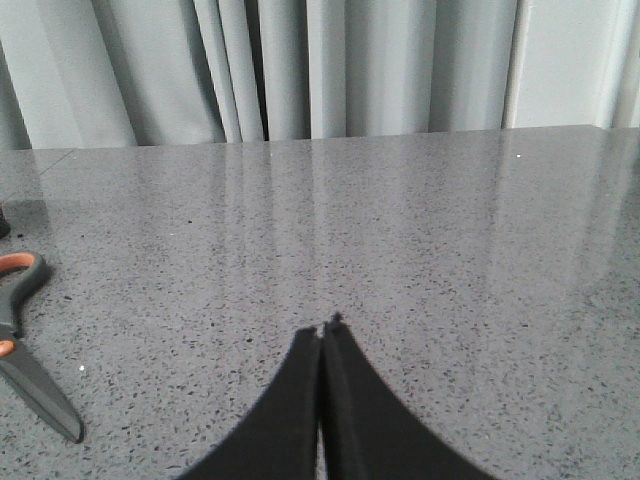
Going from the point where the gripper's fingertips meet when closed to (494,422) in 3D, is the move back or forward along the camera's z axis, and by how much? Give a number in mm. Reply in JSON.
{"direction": "forward", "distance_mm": 94}

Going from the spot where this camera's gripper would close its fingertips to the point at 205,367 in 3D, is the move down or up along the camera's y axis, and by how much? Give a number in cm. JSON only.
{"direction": "down", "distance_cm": 3.7}

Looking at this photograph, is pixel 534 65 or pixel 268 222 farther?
pixel 534 65

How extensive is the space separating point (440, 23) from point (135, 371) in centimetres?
57.7

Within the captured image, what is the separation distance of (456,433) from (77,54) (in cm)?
59.8

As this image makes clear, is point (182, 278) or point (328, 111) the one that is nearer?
point (182, 278)

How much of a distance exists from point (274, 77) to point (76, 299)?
42.9 centimetres

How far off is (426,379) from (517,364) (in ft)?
0.156

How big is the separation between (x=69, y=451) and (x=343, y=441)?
0.594ft

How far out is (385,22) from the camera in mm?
631

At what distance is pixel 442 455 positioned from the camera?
0.065 metres

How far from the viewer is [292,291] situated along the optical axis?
1.012ft

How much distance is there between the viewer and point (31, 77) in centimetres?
60.0

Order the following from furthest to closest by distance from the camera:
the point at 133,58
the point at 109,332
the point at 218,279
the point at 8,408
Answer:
the point at 133,58
the point at 218,279
the point at 109,332
the point at 8,408

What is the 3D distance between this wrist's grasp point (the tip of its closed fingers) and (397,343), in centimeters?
15.0

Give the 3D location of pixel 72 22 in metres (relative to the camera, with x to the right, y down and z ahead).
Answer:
(-0.294, -0.242, 0.578)

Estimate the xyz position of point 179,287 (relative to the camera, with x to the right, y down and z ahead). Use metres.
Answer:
(-0.093, 0.037, 0.317)

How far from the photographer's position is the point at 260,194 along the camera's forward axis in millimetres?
472

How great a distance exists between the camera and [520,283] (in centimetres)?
31.1

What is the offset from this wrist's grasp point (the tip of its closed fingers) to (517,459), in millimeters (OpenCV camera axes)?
(75, 58, 77)

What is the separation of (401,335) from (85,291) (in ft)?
0.663

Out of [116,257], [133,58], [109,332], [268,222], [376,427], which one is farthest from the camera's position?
[133,58]

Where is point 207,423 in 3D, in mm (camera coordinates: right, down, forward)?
(-50, 84, 214)

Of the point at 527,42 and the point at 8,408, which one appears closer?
the point at 8,408

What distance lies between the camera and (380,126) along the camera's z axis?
691 millimetres

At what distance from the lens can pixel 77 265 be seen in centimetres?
34.8

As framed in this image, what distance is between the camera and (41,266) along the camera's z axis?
32.7cm
